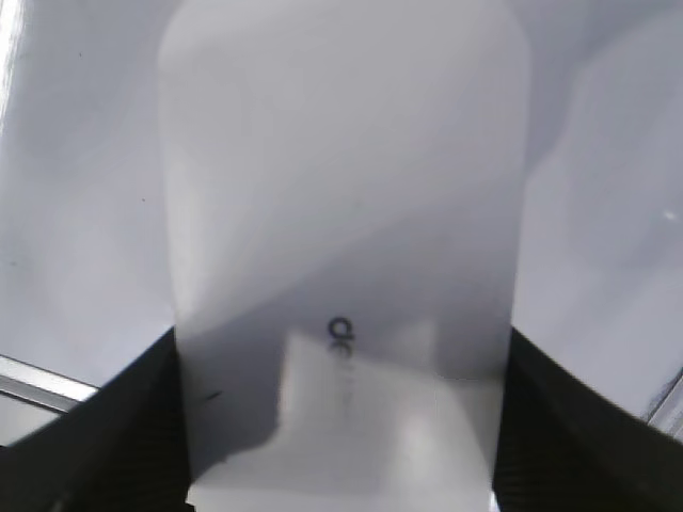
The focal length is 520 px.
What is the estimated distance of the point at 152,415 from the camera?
8.4cm

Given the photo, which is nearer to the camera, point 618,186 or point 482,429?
point 482,429

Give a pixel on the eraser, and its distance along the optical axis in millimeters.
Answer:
(342, 214), 86 millimeters

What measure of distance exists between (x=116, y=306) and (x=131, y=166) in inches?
2.48

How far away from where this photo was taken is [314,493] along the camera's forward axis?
3.94 inches

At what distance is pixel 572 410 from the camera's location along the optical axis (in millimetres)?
79

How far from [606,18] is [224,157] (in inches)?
6.34

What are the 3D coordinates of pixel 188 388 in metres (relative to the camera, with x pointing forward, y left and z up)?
(0.097, 0.029, -0.028)

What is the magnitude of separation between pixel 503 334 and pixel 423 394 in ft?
0.064

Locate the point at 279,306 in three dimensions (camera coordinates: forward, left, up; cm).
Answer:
(9.0, 1.1, -1.2)

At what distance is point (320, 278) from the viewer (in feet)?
0.291

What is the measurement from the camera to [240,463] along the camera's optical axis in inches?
3.90

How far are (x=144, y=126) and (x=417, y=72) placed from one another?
149 mm

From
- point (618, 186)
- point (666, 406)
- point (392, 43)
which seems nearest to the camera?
point (392, 43)

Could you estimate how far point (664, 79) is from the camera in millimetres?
189

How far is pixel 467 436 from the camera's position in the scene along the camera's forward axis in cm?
9.7

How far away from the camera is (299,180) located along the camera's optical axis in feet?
0.278

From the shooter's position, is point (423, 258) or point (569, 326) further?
point (569, 326)
